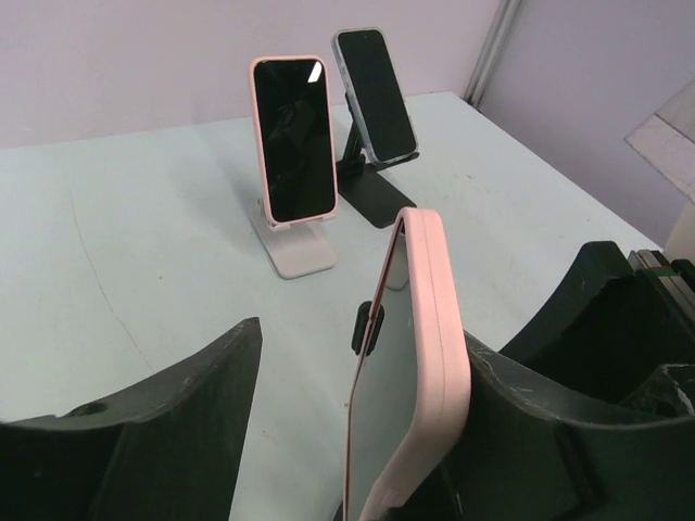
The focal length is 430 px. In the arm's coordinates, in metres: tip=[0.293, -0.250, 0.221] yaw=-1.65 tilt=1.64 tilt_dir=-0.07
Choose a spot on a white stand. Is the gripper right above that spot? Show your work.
White stand: pixel (300, 252)
Where the gripper would land: (296, 492)
Gap right in the picture ≈ -0.017 m
Gap up in the picture ≈ 0.234 m
Picture right, in the arm's axes = (cos(yaw), sin(yaw)) = (cos(-1.65), sin(-1.65)) = (-0.079, -0.997)
Picture up, in the arm's axes = (-sin(yaw), cos(yaw)) = (0.997, -0.079)
Move = gap right * picture right + gap up * picture up = -0.017 * (-0.079, -0.997) + 0.234 * (0.997, -0.079) = (0.235, -0.002) m
Goal = tip + move = (0.293, -0.250) + (0.235, -0.002) = (0.528, -0.252) m
Distance to move = sqrt(0.235^2 + (-0.002)^2) = 0.235 m
Lined up (within 0.02 m)? 0.235 >= 0.02, so no
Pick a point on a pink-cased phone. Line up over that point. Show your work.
Pink-cased phone: pixel (274, 223)
Where the gripper would land: (296, 492)
Gap right in the picture ≈ -0.045 m
Gap up in the picture ≈ 0.223 m
Picture right, in the arm's axes = (cos(yaw), sin(yaw)) = (cos(-1.65), sin(-1.65)) = (-0.079, -0.997)
Picture up, in the arm's axes = (-sin(yaw), cos(yaw)) = (0.997, -0.079)
Move = gap right * picture right + gap up * picture up = -0.045 * (-0.079, -0.997) + 0.223 * (0.997, -0.079) = (0.226, 0.027) m
Goal = tip + move = (0.293, -0.250) + (0.226, 0.027) = (0.519, -0.223) m
Distance to move = sqrt(0.226^2 + 0.027^2) = 0.228 m
Already lined up (within 0.02 m)? 0.228 >= 0.02, so no
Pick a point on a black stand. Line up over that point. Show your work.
Black stand: pixel (373, 195)
Where the gripper would land: (296, 492)
Gap right in the picture ≈ 0.068 m
Gap up in the picture ≈ 0.349 m
Picture right, in the arm's axes = (cos(yaw), sin(yaw)) = (cos(-1.65), sin(-1.65)) = (-0.079, -0.997)
Picture up, in the arm's axes = (-sin(yaw), cos(yaw)) = (0.997, -0.079)
Move = gap right * picture right + gap up * picture up = 0.068 * (-0.079, -0.997) + 0.349 * (0.997, -0.079) = (0.343, -0.095) m
Goal = tip + move = (0.293, -0.250) + (0.343, -0.095) = (0.636, -0.345) m
Distance to move = sqrt(0.343^2 + (-0.095)^2) = 0.356 m
Already lined up (within 0.02 m)? 0.356 >= 0.02, so no
